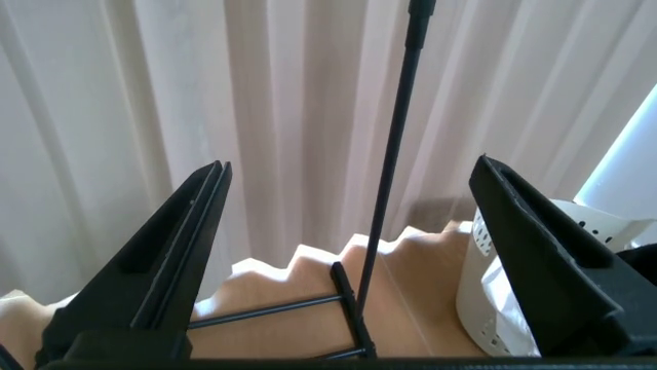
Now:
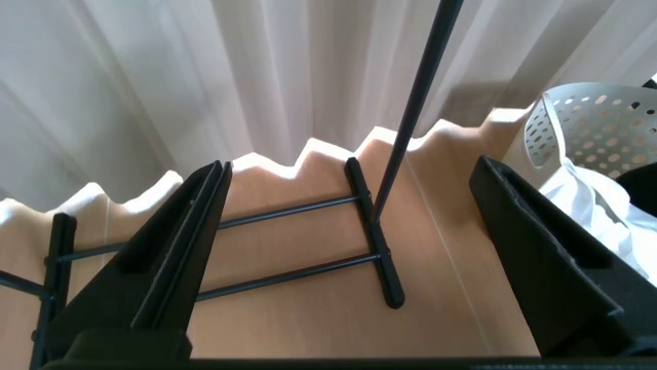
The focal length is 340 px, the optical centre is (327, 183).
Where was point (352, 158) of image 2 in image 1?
[337, 262]
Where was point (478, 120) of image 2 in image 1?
[441, 230]
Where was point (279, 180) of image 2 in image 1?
[272, 282]
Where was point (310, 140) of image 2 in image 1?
[300, 246]
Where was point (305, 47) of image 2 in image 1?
[299, 169]
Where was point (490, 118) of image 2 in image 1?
[448, 228]
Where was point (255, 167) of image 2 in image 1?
[250, 271]
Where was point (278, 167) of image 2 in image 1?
[272, 269]
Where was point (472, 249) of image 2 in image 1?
[449, 341]
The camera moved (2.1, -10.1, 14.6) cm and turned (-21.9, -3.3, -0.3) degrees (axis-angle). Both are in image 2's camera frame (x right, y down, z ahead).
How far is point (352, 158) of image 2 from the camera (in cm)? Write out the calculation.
In image 1: (337, 262)
Lens distortion: small
With the camera's turn undone = (337, 262) rotated by (21.9, 3.3, 0.3) degrees = (357, 130)
Shift in y = 130 - 158 = -28 px
Pixels from centre = 130 - 183 = -53 px
Depth = (focal length * move down - pixels from centre * move ahead) / shift = (340 * (-10.1) - (-53) * 14.6) / (-28) = (-3434 - (-773.8)) / (-28) = -2660.2 / (-28) = 95.0 cm
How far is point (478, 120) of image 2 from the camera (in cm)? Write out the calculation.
In image 1: (441, 230)
Lens distortion: small
With the camera's turn undone = (441, 230) rotated by (21.9, 3.3, 0.3) degrees = (466, 98)
Shift in y = 98 - 120 = -22 px
Pixels from centre = 98 - 183 = -85 px
Depth = (focal length * move down - pixels from centre * move ahead) / shift = (340 * (-10.1) - (-85) * 14.6) / (-22) = (-3434 - (-1241)) / (-22) = -2193 / (-22) = 99.7 cm
